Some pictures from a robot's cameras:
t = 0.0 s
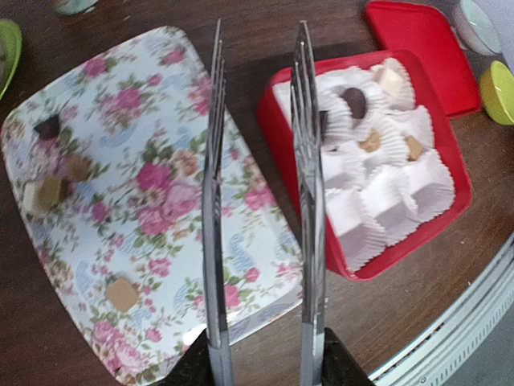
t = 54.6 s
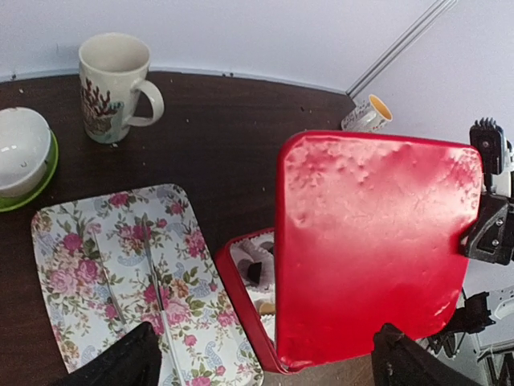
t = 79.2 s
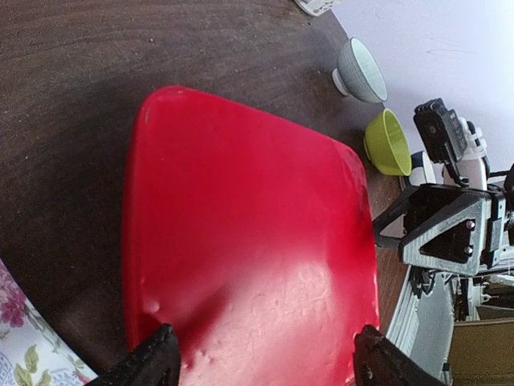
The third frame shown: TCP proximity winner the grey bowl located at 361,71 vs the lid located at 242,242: lid
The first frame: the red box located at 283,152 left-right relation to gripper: right
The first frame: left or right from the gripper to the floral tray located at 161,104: left
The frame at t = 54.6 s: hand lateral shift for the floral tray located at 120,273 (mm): left: 173
